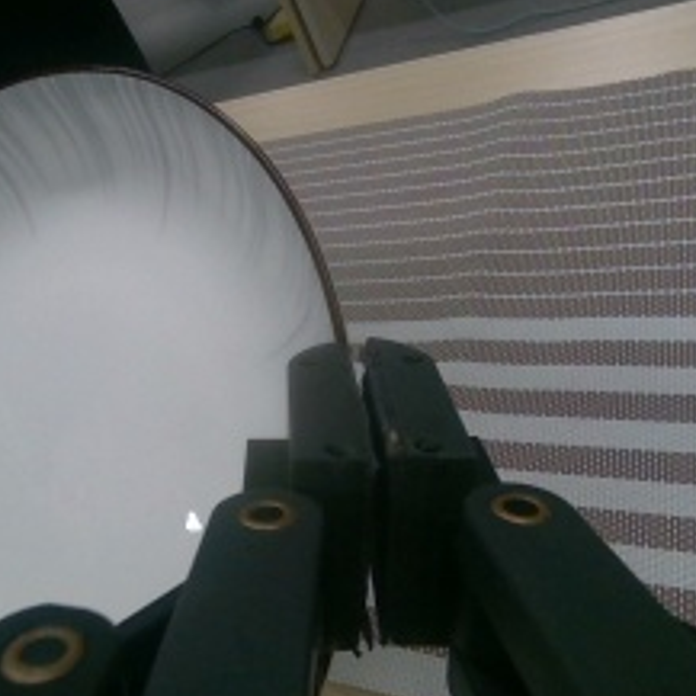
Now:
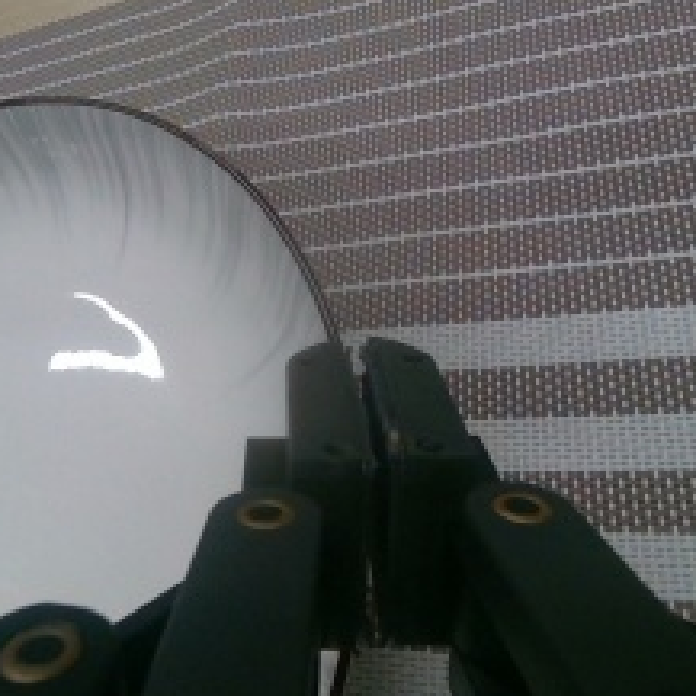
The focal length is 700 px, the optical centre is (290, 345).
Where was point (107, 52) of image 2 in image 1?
[408, 145]
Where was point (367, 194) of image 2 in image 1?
[600, 243]
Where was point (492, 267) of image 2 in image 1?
[684, 289]
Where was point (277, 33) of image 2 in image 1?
[536, 144]
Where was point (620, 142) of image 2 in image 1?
out of view
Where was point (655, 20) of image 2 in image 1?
out of view
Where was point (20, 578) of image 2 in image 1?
hidden
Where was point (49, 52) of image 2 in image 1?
[363, 141]
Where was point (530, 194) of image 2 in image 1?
out of view
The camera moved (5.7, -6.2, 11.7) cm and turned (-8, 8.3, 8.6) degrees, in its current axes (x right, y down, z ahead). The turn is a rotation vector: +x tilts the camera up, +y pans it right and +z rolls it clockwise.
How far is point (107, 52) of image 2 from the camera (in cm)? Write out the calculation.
Match in image 1: (408, 145)
Lens distortion: small
With the camera's turn undone = (408, 145) rotated by (8, -8.3, -8.6) degrees = (269, 29)
Parallax in x = 269 - 107 = 162 px
Pixels from centre = 269 - 290 = -21 px
Depth = (focal length · move right - pixels from centre · move ahead) / parallax = (700 · 5.7 - (-21) · 11.7) / 162 = (3990 - (-245.7)) / 162 = 4235.7 / 162 = 26.1 cm
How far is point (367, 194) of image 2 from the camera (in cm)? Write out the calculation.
Match in image 1: (600, 243)
Lens distortion: small
With the camera's turn undone = (600, 243) rotated by (8, -8.3, -8.6) degrees = (468, 111)
Parallax in x = 468 - 367 = 101 px
Pixels from centre = 468 - 290 = 178 px
Depth = (focal length · move right - pixels from centre · move ahead) / parallax = (700 · 5.7 - 178 · 11.7) / 101 = (3990 - 2082.6) / 101 = 1907.4 / 101 = 18.9 cm
